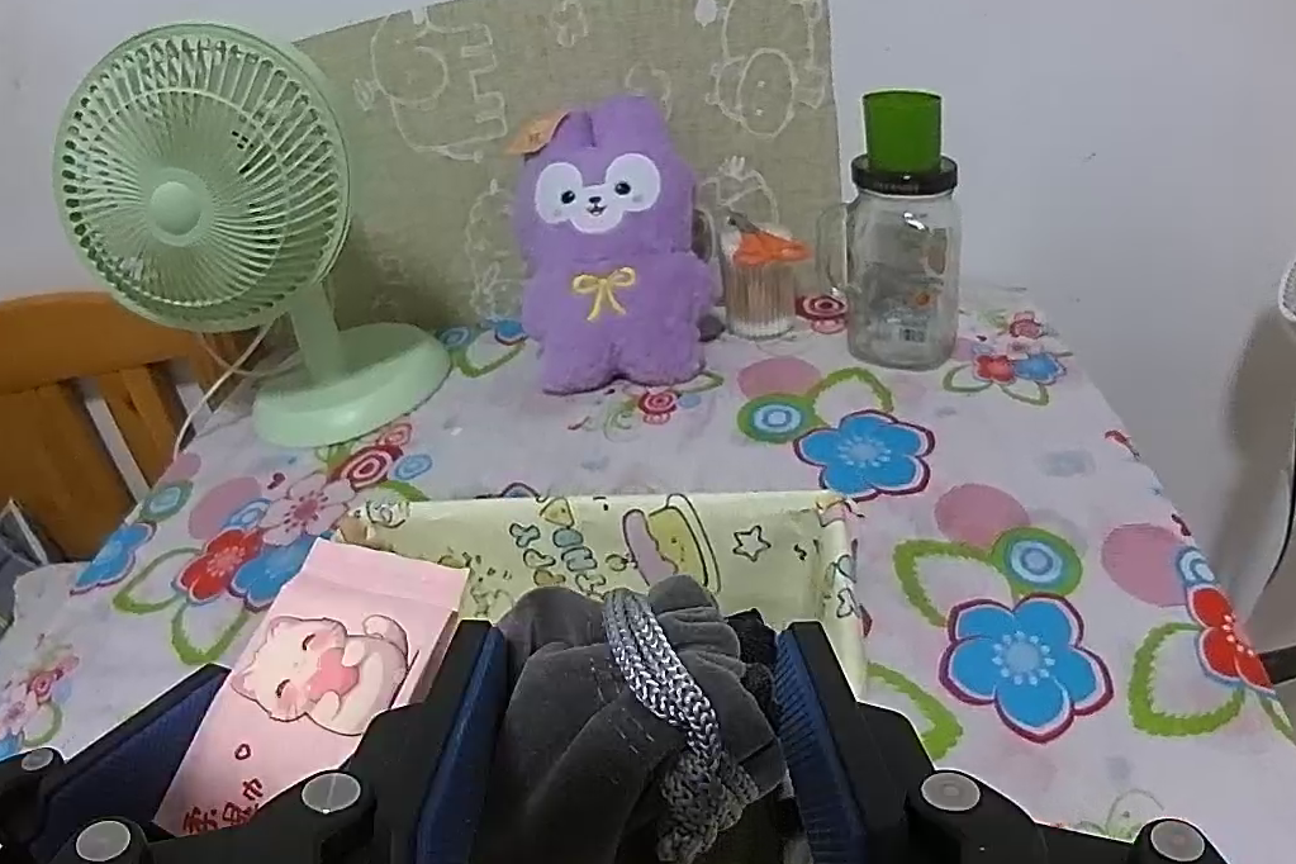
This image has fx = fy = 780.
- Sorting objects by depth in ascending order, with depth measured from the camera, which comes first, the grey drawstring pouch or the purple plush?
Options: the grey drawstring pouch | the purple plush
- the grey drawstring pouch
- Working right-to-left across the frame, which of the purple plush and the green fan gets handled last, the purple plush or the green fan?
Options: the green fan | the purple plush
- the green fan
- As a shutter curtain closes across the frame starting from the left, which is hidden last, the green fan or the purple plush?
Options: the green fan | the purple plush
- the purple plush
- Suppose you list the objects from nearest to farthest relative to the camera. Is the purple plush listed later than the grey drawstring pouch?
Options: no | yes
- yes
